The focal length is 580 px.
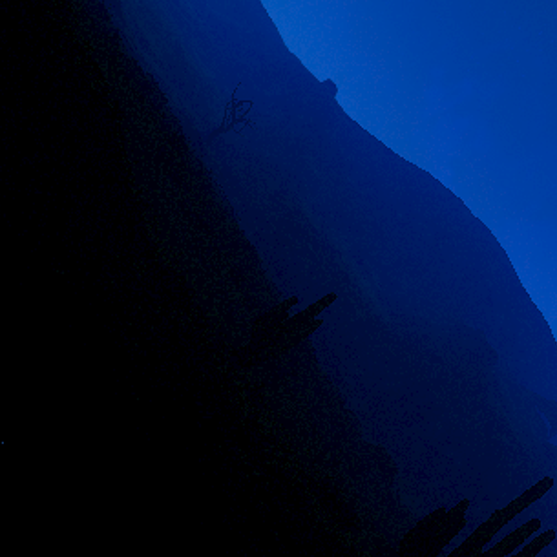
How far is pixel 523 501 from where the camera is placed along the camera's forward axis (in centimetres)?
1630

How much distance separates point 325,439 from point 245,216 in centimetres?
3257

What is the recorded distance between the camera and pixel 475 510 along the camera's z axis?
44.1 meters

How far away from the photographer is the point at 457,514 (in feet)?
51.3

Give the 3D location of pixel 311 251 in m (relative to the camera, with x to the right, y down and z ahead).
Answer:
(3.33, -2.35, 58.24)

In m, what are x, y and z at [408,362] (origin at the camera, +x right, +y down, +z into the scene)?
(12.68, 8.33, 55.91)

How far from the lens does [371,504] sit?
27558 millimetres

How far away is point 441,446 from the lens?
47747mm

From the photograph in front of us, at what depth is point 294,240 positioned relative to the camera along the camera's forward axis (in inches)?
2233

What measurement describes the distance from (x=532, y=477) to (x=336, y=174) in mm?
45374

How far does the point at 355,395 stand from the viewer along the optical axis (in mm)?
46317

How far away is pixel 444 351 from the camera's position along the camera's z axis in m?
60.8

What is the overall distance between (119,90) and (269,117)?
6036 cm

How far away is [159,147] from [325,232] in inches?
1683

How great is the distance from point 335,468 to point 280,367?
5.39 m

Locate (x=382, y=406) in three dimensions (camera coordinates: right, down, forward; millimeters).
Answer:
(8850, 10877, 47969)

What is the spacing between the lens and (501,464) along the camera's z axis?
166ft

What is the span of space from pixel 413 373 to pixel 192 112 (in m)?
35.4
